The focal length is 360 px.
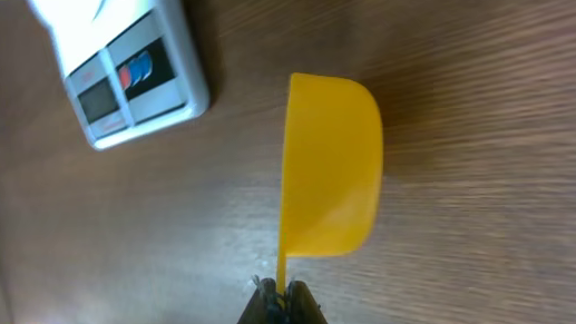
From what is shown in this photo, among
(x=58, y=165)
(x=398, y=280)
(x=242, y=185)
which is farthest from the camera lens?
(x=58, y=165)

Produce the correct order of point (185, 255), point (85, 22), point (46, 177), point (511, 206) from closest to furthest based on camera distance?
point (511, 206) → point (85, 22) → point (185, 255) → point (46, 177)

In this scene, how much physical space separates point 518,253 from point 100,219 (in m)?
0.36

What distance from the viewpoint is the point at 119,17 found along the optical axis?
0.22 m

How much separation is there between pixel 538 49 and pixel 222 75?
0.15m

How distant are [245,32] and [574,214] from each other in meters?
0.16

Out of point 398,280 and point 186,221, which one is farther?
point 186,221

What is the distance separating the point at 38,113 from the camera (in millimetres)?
420

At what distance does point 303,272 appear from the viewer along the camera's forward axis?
199 mm

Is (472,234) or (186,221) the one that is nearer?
(472,234)

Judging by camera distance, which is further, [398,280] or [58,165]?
[58,165]

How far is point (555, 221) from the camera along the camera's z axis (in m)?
0.12

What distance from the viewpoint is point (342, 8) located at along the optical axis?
0.15 meters

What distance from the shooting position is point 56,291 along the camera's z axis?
1.729ft

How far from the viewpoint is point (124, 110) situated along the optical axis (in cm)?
25.4

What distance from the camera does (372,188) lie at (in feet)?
0.35

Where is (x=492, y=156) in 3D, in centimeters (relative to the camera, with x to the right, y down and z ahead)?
(7.3, -0.2, 12.8)

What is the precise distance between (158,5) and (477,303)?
0.21 meters

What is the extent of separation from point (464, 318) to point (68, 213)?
0.43 m

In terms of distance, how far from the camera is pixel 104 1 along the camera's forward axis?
22.4cm

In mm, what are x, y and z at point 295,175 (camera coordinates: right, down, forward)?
(2, 4, 99)

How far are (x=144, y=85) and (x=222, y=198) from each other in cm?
8.8

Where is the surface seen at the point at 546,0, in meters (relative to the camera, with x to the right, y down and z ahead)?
(0.080, -0.050, 0.111)
